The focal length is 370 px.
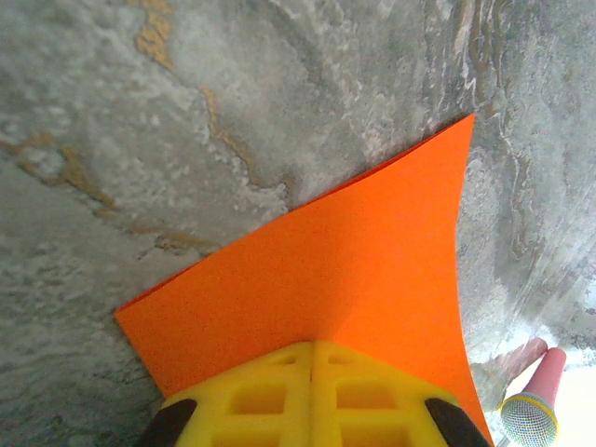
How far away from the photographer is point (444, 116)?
93 millimetres

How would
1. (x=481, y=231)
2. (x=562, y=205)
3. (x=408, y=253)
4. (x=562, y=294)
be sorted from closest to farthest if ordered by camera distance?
(x=408, y=253) → (x=481, y=231) → (x=562, y=205) → (x=562, y=294)

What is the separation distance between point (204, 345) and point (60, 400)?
2.3 centimetres

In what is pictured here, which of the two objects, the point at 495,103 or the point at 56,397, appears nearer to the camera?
the point at 56,397

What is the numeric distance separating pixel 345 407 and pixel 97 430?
0.044m

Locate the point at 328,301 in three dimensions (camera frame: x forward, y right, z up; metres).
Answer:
(0.088, 0.006, -0.019)

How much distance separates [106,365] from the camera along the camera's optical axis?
0.184ft

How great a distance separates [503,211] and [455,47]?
0.294ft

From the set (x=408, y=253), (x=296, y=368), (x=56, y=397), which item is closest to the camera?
(x=56, y=397)

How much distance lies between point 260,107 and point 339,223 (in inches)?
1.27

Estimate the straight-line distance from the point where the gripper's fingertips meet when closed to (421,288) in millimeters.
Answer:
49

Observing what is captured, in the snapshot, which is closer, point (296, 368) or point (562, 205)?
point (296, 368)

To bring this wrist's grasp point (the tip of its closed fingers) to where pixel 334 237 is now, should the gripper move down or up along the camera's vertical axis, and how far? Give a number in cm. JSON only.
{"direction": "up", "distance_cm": 3.2}

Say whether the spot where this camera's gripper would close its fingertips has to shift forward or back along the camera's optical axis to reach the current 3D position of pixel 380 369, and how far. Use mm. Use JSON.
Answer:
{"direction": "back", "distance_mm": 20}

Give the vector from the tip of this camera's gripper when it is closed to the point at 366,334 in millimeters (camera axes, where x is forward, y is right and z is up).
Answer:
(15, 18, 2)

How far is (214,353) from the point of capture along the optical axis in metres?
0.070

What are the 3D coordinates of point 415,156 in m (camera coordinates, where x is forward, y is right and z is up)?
(0.089, 0.028, 0.016)

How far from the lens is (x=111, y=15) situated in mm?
40

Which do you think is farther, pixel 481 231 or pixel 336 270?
pixel 481 231

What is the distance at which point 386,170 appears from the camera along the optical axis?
0.083 meters

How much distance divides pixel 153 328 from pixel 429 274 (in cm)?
9.1

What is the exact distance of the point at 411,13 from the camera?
7.1cm

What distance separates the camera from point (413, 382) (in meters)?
0.068

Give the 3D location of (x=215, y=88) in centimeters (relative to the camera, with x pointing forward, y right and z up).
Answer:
(5.1, -1.2, 1.9)

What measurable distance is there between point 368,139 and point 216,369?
0.056 m

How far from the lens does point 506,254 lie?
178 millimetres

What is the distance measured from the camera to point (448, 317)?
0.142 meters
